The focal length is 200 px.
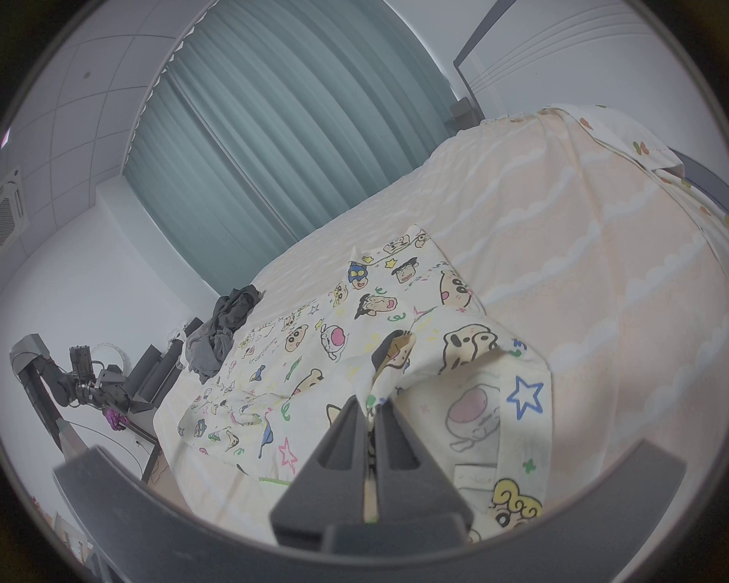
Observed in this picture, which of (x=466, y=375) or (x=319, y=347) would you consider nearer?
(x=466, y=375)

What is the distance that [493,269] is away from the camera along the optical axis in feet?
0.561

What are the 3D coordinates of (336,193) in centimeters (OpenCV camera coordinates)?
(-21.6, -78.0, 146.6)

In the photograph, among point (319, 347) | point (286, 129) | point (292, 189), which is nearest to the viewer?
point (319, 347)

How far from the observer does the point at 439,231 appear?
11.40 inches

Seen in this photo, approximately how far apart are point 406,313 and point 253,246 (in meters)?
2.049

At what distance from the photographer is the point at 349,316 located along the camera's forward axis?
0.906ft

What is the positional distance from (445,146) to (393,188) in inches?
15.44

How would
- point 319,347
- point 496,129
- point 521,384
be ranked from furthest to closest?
point 496,129, point 319,347, point 521,384

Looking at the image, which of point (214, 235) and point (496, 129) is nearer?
point (496, 129)

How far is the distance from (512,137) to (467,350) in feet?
1.113

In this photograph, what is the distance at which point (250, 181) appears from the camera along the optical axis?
1.412 m

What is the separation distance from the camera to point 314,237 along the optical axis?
1156 mm

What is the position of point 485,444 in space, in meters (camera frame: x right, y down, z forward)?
(0.074, 0.093, 0.089)

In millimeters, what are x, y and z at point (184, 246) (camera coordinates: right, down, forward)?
(-2235, -557, 1882)

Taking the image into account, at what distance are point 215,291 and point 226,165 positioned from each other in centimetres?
171.0

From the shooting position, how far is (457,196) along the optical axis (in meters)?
0.297

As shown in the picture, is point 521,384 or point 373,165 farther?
point 373,165

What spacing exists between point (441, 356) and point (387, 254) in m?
0.241

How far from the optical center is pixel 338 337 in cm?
25.9

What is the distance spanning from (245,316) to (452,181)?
2.624 feet

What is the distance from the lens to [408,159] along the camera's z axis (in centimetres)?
126.7

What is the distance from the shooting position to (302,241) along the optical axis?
1.345 m
